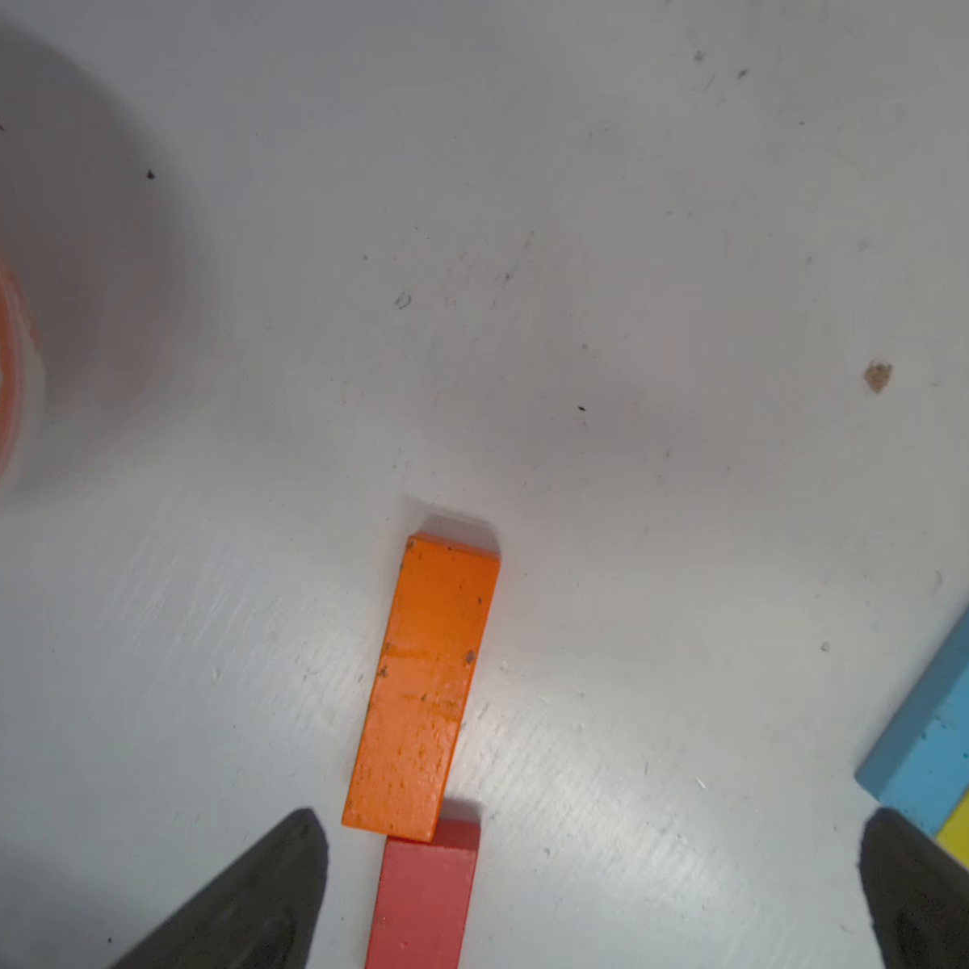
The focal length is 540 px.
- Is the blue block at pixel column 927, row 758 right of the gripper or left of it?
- Right.
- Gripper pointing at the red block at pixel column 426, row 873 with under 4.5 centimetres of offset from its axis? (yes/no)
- No.
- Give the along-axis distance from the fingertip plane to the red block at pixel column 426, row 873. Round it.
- 5 centimetres.
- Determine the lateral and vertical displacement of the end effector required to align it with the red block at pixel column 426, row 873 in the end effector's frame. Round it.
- Left 5 centimetres, down 9 centimetres.
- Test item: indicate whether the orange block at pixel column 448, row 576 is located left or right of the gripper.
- Left.
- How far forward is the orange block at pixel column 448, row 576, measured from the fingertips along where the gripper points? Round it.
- 8 centimetres.
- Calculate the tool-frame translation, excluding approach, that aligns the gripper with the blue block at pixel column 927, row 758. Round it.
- Right 13 centimetres, down 7 centimetres.
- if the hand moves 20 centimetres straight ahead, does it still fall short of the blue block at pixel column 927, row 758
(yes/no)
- No.
